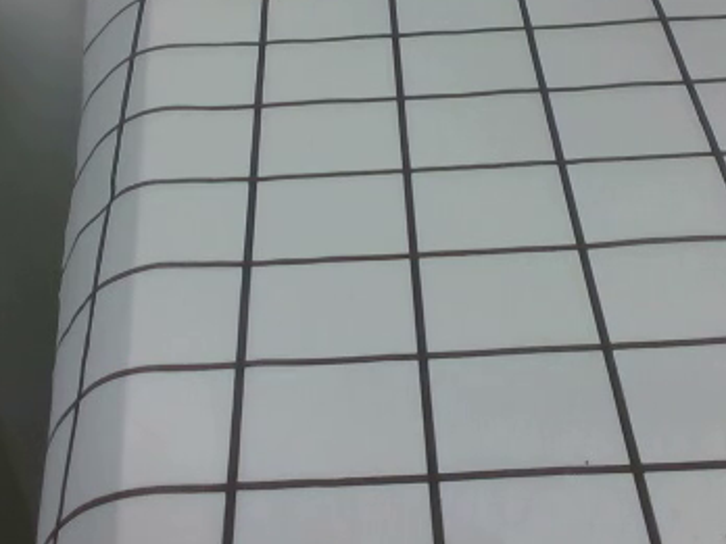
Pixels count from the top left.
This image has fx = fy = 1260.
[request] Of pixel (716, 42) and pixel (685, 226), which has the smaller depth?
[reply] pixel (685, 226)
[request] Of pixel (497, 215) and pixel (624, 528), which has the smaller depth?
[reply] pixel (624, 528)
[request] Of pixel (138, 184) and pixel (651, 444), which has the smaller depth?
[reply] pixel (651, 444)
